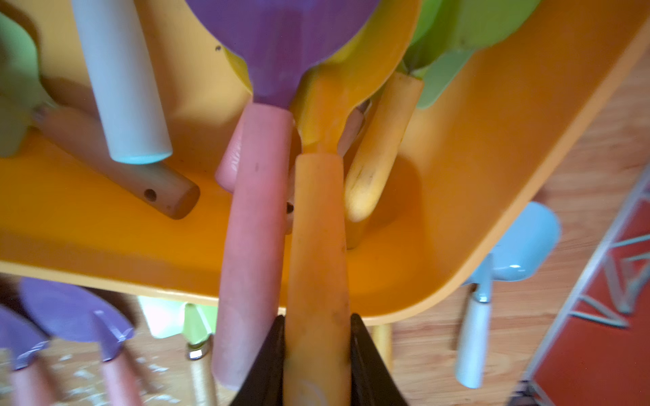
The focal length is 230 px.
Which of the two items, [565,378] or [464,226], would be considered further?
[565,378]

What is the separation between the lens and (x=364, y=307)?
132mm

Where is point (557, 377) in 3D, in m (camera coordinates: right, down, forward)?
(0.343, 0.240, 0.326)

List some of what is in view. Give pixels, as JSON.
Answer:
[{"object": "yellow-handled shovel", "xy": [318, 228]}]

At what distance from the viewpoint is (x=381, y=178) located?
12.9cm

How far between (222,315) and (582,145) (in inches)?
9.79

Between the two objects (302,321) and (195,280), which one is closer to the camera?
(302,321)

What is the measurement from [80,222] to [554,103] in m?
0.221

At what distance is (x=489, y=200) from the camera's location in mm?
107

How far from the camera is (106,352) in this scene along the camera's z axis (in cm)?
22.2

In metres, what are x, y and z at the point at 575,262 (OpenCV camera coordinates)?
(0.244, 0.057, 0.215)

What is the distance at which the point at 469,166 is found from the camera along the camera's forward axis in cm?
12.1

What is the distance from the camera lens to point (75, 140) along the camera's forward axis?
0.397 ft

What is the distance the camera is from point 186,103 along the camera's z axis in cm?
13.2

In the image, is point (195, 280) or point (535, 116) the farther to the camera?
point (195, 280)

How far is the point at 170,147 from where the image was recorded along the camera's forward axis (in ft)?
0.387

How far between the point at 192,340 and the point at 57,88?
0.208m

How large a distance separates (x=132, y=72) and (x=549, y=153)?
17.5 centimetres
